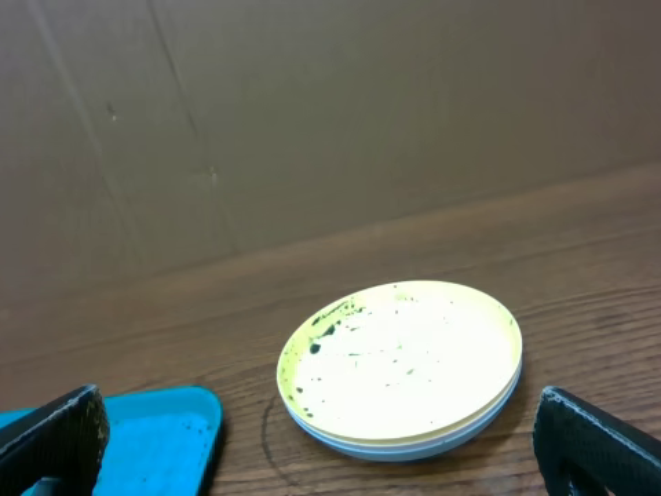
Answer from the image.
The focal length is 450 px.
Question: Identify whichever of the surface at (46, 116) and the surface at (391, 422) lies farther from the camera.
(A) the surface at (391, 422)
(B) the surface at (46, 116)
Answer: B

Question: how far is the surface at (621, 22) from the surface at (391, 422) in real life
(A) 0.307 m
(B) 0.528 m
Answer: B

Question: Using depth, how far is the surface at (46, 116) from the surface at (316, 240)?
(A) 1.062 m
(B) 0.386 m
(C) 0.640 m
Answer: B

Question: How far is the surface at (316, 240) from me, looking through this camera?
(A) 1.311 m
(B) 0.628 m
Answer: B

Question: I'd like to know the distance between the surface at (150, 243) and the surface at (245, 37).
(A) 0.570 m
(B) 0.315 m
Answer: B

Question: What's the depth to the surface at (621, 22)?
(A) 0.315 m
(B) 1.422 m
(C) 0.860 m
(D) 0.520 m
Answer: D

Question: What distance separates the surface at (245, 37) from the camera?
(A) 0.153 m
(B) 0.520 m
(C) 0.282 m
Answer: B

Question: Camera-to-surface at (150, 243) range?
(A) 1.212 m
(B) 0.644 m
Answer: B

